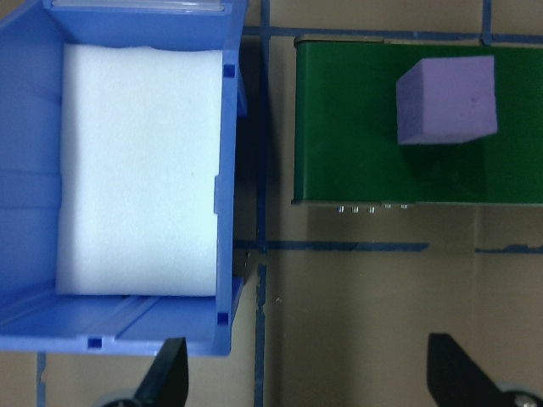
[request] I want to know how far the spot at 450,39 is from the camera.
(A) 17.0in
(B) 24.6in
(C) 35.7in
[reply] (A) 17.0in
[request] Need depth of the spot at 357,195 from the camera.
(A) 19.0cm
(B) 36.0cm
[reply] (B) 36.0cm
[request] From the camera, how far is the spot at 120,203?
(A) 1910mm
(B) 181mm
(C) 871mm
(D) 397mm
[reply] (D) 397mm
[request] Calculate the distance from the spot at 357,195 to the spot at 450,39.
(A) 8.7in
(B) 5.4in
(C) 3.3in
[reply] (A) 8.7in
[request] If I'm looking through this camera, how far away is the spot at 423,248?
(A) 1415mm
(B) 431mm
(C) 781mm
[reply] (B) 431mm
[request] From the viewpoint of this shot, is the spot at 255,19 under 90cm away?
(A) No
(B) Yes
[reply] (B) Yes
